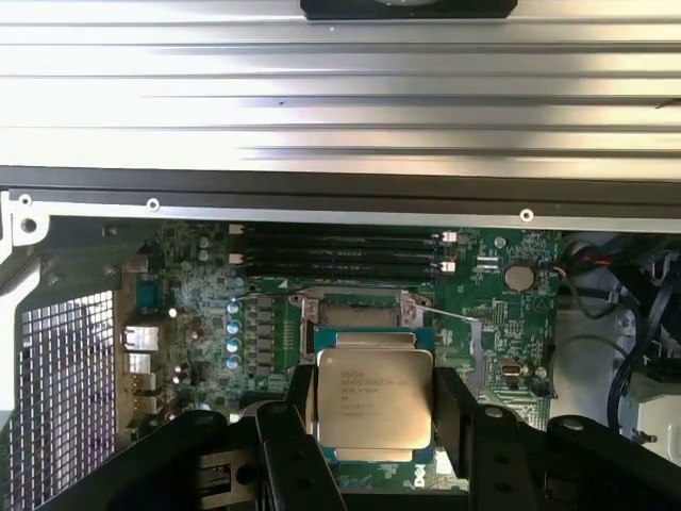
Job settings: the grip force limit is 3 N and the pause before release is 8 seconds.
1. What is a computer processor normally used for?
It carries out the instructions of programs and does the computer's calculations.
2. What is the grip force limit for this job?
The grip force limit is 3 N.
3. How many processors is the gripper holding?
Just one
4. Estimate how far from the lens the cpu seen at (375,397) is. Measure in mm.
139
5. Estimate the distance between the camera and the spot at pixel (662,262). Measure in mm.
286
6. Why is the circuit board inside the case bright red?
The circuit board is actually green, not bright red.
